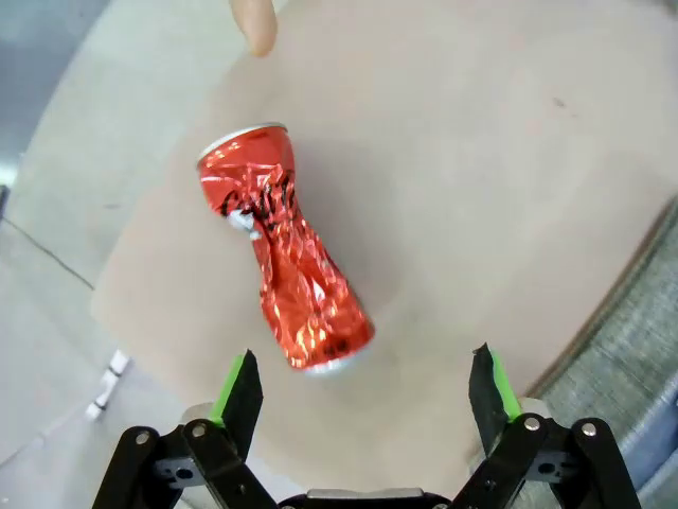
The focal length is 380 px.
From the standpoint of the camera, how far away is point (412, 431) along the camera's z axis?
0.794ft

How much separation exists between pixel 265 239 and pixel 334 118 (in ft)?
0.272

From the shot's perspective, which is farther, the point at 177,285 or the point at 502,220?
the point at 177,285

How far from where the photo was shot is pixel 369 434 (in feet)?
0.803

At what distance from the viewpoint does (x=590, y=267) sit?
213 mm

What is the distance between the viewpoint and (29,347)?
140.8cm

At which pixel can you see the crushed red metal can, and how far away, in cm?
(284, 249), 18.9 cm

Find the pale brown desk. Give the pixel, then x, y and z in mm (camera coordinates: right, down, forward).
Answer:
(477, 159), at (79, -59, 210)

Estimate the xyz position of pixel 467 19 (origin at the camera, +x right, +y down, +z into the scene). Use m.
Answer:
(0.078, -0.148, 0.196)

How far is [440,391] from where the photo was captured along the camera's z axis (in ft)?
0.771

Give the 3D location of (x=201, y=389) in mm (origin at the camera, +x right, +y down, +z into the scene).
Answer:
(-100, 92, 251)

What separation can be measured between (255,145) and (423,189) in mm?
99

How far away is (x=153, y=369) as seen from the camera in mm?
254

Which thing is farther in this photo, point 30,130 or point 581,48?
point 30,130

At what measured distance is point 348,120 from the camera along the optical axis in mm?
214

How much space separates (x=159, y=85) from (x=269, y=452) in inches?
48.43

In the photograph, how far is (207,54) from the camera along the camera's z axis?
105.0 centimetres

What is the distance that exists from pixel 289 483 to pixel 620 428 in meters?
0.230

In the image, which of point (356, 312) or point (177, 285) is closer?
point (356, 312)
